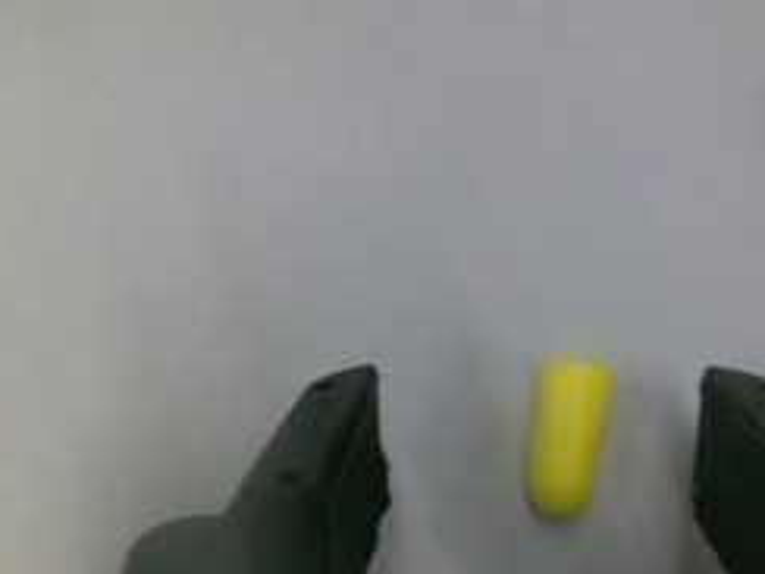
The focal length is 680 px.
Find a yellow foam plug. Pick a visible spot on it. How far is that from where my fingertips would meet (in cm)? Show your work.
Where the fingertips would meet: at (532, 415), depth ≈ 11.2 cm
Yellow foam plug: at (572, 434), depth ≈ 10.8 cm
Forward = object depth - fingertip depth = 10.8 - 11.2 = -0.4 cm
Right of the fingertips ≈ 0.6 cm
Down from the fingertips ≈ 0.3 cm
Straight-line distance = √(forward² + right² + down²) = √((-0.4)² + 0.6² + 0.3²) = 0.8 cm
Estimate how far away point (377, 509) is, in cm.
10.1
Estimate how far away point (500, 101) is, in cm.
13.5
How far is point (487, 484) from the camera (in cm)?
11.8
